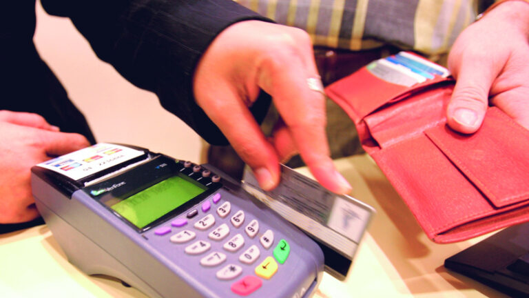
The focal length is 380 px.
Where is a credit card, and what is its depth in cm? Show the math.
Location: (318, 216)
Edge pixels: (246, 170), (358, 243)
Span in the image = √((358 − 246)² + (243 − 170)²) = 134 px
Real span ≈ 8.3 cm
Distance from the camera = focal length × real span ÷ span in the image = 380 × 8.3 ÷ 134 = 23.5 cm
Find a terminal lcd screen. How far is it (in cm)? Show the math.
Location: (158, 200)
Edge pixels: (120, 214), (200, 183)
Span in the image = √((200 − 120)² + (214 − 183)²) = 86 px
Real span ≈ 5.7 cm
Distance from the camera = focal length × real span ÷ span in the image = 380 × 5.7 ÷ 86 = 25.2 cm
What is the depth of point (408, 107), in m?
0.32
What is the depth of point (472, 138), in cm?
26.9
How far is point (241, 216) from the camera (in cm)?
24.5
